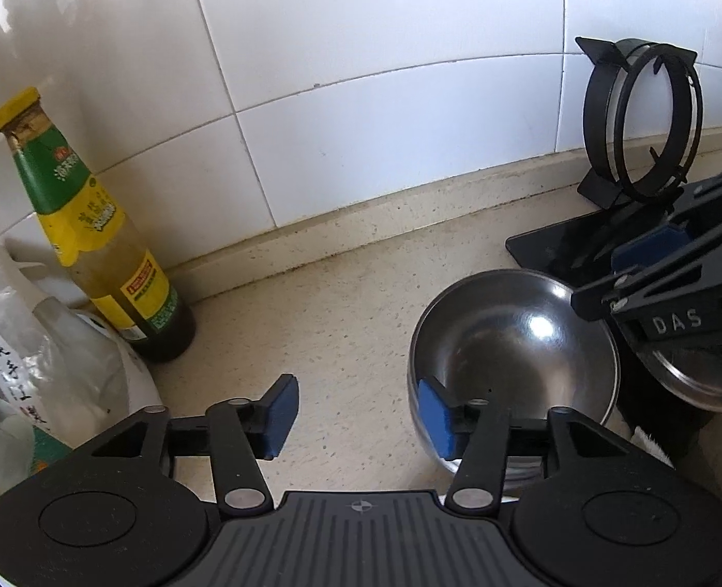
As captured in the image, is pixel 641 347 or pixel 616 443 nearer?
pixel 616 443

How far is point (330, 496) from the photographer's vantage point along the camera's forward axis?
0.203 ft

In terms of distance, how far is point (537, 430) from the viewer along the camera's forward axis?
0.090 m

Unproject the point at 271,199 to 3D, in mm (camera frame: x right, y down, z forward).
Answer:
(-82, -87, 343)

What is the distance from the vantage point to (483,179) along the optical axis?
37.8 cm

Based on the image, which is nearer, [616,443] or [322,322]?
[616,443]

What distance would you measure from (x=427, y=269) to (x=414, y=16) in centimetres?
22.9

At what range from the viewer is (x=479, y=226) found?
388mm

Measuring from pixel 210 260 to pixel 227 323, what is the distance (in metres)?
0.063

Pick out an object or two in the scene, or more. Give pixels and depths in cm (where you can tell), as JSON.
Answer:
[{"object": "speckled bench", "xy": [351, 317], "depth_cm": 33.6}, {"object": "sauce bottle", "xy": [98, 234], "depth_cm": 22.8}, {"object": "steel bowl", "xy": [512, 354]}]

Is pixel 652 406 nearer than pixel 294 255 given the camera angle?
Yes

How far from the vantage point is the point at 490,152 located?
371mm

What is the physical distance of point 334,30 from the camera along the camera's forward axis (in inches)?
9.84

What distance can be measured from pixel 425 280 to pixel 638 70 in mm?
311

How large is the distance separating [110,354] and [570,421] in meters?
0.322

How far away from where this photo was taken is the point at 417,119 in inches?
12.80

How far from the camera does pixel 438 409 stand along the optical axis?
4.40 inches

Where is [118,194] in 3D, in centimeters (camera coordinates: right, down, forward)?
(-21.3, -8.7, 28.6)
